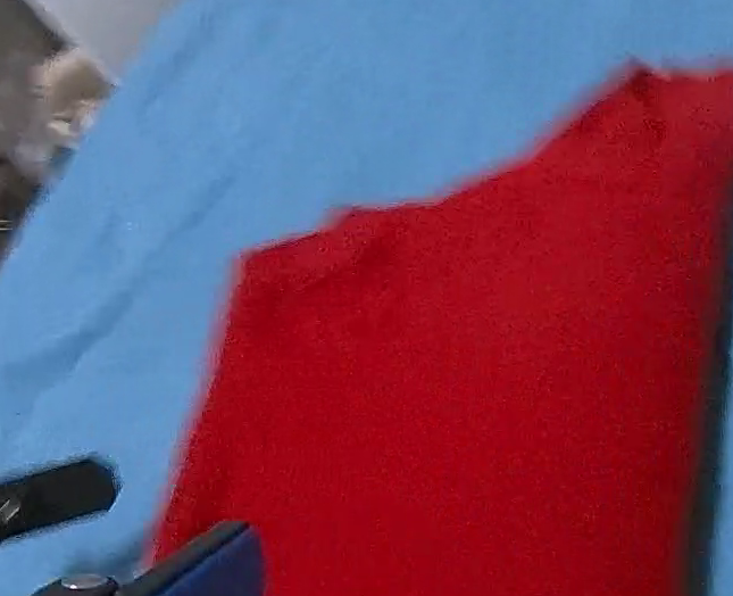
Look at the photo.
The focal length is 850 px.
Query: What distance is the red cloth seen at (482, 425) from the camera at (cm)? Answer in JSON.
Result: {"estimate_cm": 26.2}
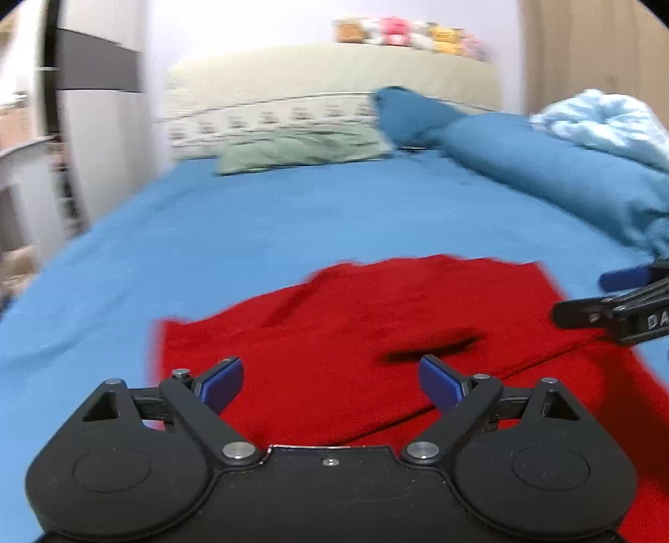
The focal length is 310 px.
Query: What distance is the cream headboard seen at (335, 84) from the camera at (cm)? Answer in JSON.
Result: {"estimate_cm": 123.2}
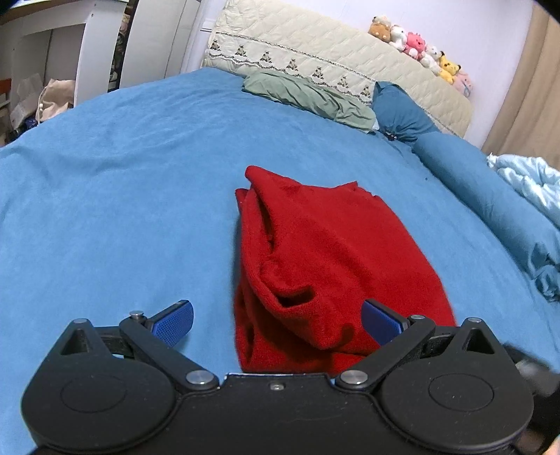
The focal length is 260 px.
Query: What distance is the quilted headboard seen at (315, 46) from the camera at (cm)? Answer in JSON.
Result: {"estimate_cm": 113.8}
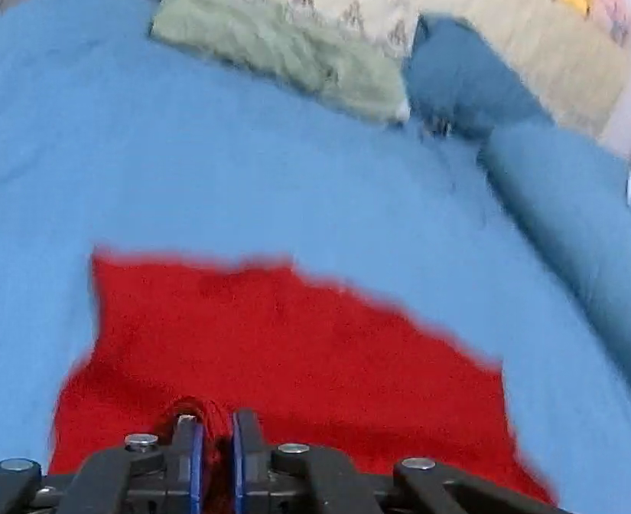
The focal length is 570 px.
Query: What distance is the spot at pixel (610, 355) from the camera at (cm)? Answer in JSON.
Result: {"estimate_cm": 82.8}
